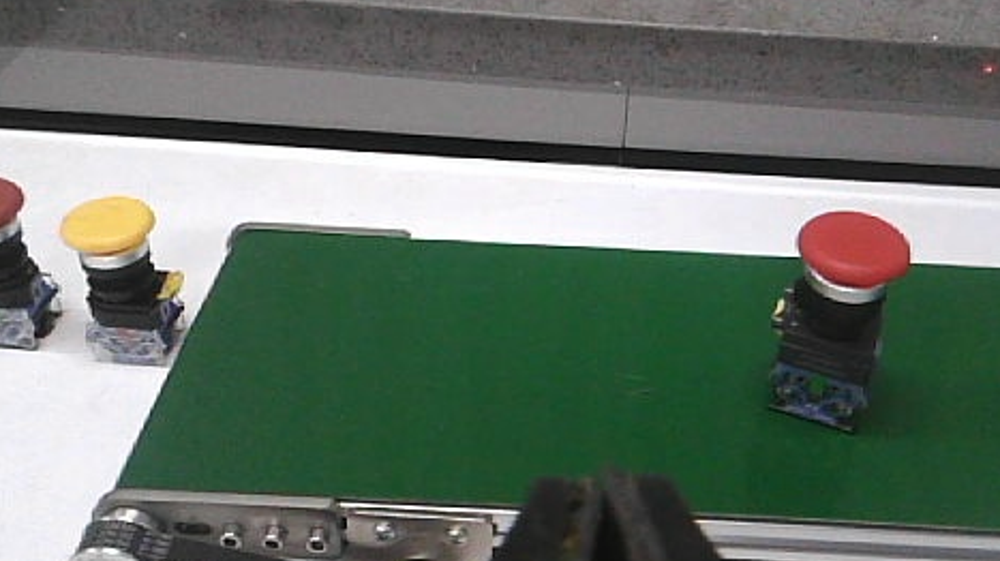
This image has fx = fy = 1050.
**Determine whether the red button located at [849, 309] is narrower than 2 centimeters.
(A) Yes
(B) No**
B

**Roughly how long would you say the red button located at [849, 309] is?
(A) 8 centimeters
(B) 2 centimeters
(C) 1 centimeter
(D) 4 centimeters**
A

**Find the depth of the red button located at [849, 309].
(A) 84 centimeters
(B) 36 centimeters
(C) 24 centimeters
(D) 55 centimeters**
B

